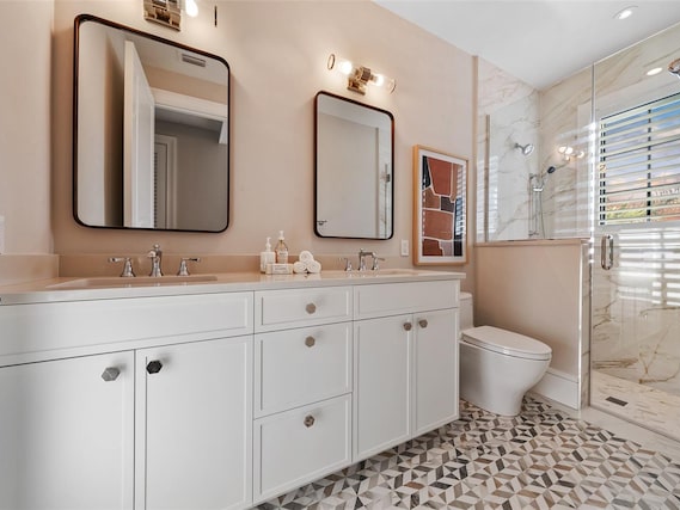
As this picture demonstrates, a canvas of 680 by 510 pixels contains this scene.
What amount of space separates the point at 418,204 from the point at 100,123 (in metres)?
1.76

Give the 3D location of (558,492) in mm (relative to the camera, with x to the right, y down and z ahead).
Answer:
(884, 961, 1278)

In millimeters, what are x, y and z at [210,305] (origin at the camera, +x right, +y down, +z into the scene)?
(-403, 157, 995)

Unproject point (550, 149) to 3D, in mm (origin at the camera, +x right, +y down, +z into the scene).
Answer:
(1608, -803, 2416)

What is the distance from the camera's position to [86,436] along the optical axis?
2.76ft

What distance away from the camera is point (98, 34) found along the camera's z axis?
127cm

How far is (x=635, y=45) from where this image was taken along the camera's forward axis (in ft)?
6.81

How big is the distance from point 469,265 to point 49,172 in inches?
99.6

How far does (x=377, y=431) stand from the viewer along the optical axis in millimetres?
1351

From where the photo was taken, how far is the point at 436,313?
1.54 m

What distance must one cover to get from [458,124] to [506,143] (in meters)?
0.47

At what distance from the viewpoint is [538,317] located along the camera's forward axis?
7.06 feet

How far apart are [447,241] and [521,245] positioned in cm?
51

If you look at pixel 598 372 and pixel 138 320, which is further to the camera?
pixel 598 372

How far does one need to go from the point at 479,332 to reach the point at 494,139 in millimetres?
1569

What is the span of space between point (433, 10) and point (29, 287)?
2.54 m

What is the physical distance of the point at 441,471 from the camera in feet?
4.62

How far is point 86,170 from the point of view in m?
1.26

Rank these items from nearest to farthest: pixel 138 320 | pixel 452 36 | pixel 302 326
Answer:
pixel 138 320 → pixel 302 326 → pixel 452 36

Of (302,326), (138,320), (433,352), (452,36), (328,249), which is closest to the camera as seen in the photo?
(138,320)

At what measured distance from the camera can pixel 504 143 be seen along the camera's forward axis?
8.43 ft

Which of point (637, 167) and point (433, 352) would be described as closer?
point (433, 352)

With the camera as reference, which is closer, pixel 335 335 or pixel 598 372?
pixel 335 335
